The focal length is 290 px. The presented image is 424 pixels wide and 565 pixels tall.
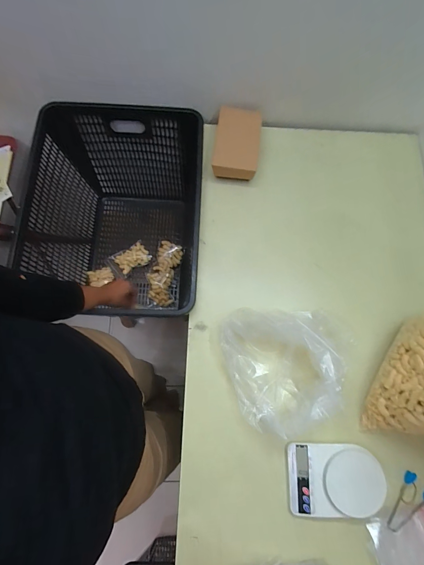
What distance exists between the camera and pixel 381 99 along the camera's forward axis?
31.33 inches

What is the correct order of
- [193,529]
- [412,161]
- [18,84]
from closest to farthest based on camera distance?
[193,529], [412,161], [18,84]

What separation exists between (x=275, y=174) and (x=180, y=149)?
31.1cm

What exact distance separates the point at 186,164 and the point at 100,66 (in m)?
0.324

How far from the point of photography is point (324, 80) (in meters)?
0.759

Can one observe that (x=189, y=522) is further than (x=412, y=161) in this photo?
No

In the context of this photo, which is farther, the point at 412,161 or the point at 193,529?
the point at 412,161

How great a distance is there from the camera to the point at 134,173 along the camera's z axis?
100.5 cm

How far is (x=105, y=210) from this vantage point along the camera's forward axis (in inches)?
41.43

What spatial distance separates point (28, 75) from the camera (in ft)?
2.607

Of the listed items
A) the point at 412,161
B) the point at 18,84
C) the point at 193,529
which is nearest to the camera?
the point at 193,529

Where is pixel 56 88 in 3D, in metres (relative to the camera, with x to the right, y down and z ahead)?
(-0.412, -0.506, 0.822)

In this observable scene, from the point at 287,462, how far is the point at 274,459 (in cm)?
2.5

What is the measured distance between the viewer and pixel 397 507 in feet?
1.694

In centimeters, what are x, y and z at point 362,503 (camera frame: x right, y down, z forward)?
(28.3, 41.9, 50.0)

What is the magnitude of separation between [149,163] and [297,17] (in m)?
0.525

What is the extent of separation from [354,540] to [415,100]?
1.018 meters

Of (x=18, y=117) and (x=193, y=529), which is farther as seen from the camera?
(x=18, y=117)

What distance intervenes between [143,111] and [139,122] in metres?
0.034

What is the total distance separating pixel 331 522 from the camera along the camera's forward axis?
515 mm

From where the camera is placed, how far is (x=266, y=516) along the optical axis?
0.519 m

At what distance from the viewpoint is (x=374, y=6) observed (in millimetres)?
622

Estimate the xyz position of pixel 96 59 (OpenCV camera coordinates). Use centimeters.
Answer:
(-26.5, -50.1, 71.7)
